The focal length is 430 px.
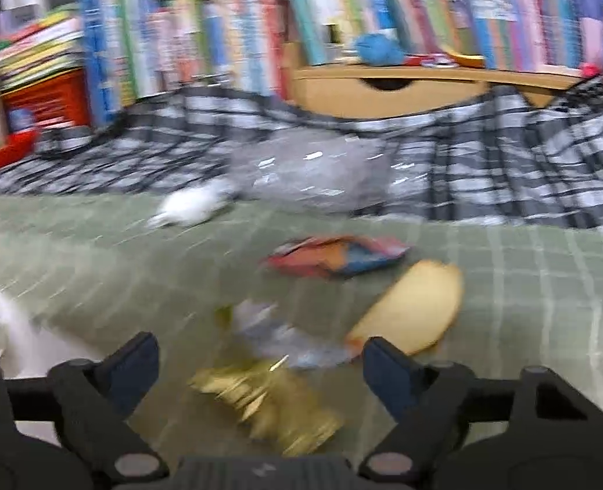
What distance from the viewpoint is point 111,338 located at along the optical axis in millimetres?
247

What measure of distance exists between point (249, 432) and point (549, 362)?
0.157 meters

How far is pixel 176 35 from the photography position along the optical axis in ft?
1.962

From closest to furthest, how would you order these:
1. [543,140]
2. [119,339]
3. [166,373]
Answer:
1. [166,373]
2. [119,339]
3. [543,140]

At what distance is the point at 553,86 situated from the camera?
444mm

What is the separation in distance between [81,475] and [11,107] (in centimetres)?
88.6

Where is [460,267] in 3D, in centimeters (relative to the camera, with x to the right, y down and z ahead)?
(10.2, 1.5, 26.3)

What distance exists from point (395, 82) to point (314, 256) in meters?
0.355

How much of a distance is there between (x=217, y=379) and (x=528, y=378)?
15.3 cm

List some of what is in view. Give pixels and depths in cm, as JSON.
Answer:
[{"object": "green bedspread", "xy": [561, 331], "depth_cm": 20.7}, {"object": "gold wrapper", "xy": [271, 404], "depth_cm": 18.0}, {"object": "colourful wrapper", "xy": [337, 257], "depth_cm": 25.7}]

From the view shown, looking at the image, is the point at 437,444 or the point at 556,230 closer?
the point at 437,444

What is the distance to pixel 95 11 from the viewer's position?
568mm

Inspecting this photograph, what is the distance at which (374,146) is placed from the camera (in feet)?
1.173

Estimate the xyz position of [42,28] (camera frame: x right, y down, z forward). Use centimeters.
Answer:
(-45.8, -39.2, 60.3)

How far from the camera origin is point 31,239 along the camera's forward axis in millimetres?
353

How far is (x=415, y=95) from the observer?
0.511 meters

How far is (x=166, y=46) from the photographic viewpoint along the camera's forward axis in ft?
1.999

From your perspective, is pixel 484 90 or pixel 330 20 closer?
pixel 484 90
